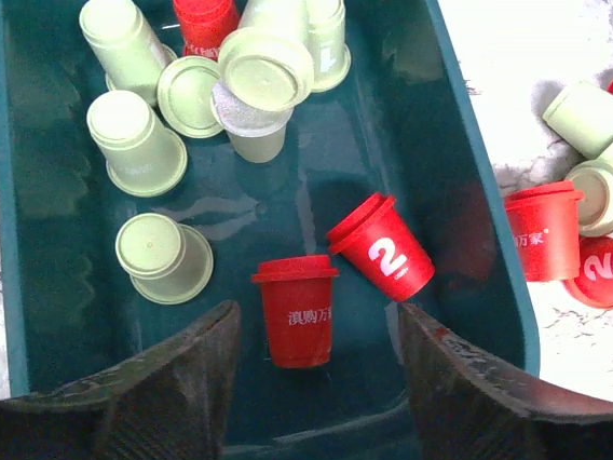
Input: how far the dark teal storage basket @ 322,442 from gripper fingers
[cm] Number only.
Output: 6.7
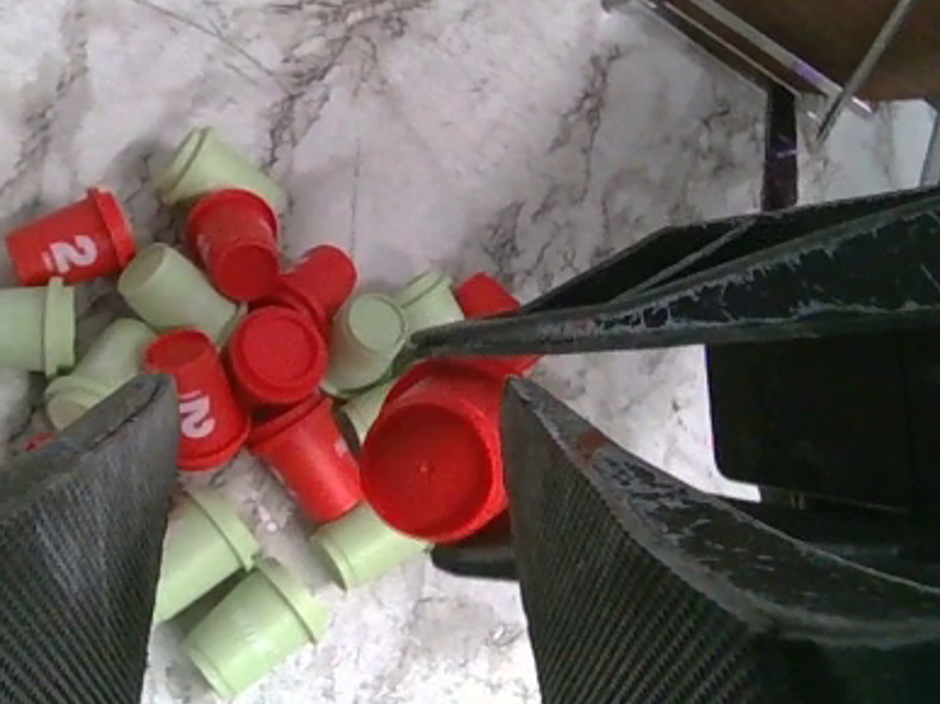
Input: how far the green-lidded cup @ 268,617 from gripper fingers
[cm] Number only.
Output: 19.1
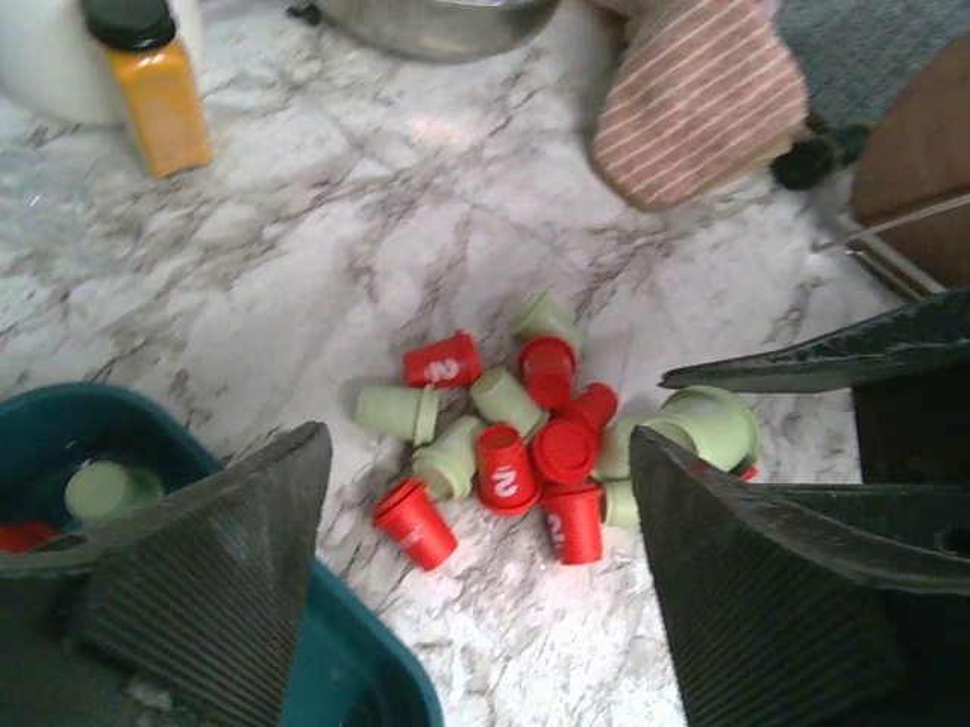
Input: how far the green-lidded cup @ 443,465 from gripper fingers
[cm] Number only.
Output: 16.8
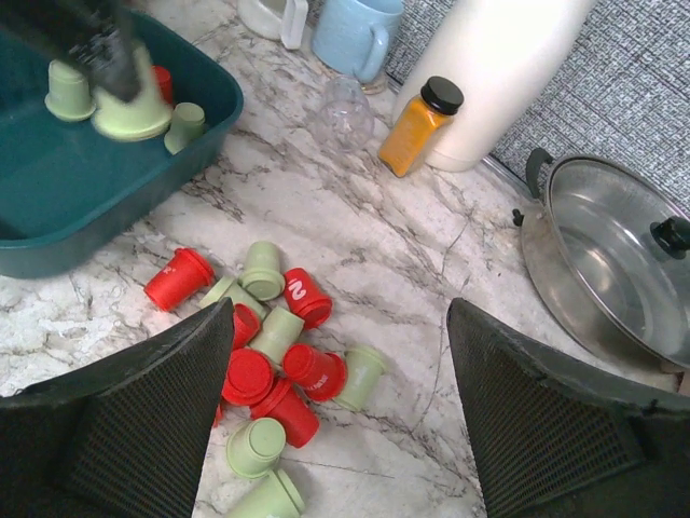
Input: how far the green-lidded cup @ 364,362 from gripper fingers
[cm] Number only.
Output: 18.1
